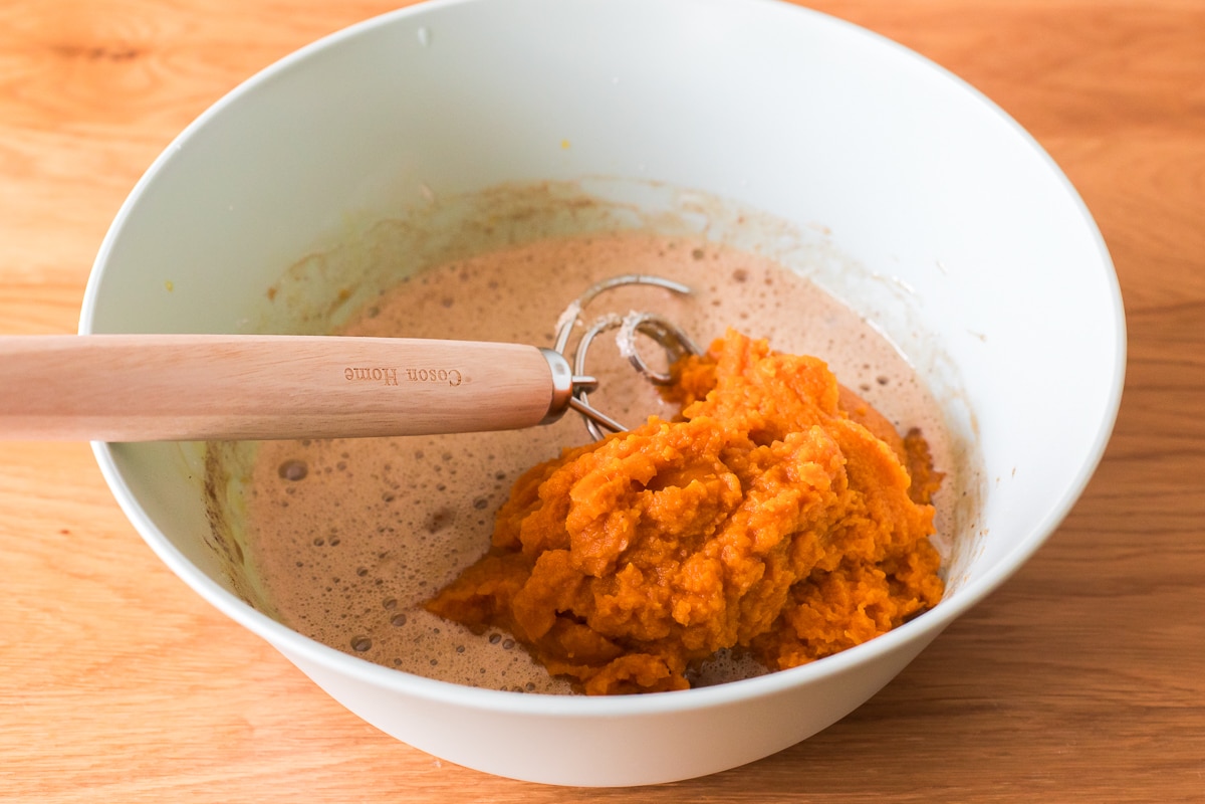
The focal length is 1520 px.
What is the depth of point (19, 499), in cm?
39.6
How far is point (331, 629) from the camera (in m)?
0.374
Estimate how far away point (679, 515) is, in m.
0.343
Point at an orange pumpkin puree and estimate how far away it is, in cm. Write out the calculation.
Position in the image: (713, 533)
Endpoints: (435, 612), (930, 467)
Size in pixels = sqrt((930 - 435)**2 + (612 - 467)**2) = 516 px
Actual size ~ 11.9 cm
Distance = focal length * actual size / size in pixels = 1520 * 11.9 / 516 = 35.1 cm
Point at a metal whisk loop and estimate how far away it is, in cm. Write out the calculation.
Position in the image: (623, 342)
Endpoints: (576, 410), (664, 278)
Size in pixels = sqrt((664 - 576)**2 + (410 - 278)**2) = 159 px
Actual size ~ 4.4 cm
Distance = focal length * actual size / size in pixels = 1520 * 4.4 / 159 = 42.1 cm
